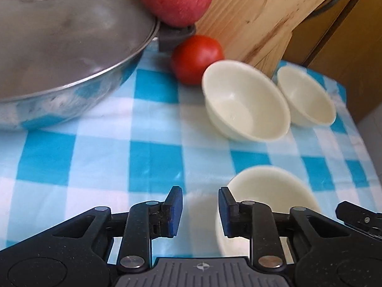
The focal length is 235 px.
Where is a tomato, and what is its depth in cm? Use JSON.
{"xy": [197, 58], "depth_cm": 26.7}
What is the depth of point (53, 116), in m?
0.166
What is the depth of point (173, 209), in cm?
11.0
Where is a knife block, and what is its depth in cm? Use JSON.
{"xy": [266, 5], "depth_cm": 25.4}
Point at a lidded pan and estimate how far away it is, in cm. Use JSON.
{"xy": [47, 51], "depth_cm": 14.2}
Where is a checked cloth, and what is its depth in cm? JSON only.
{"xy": [47, 158], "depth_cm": 18.6}
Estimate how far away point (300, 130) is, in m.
0.341
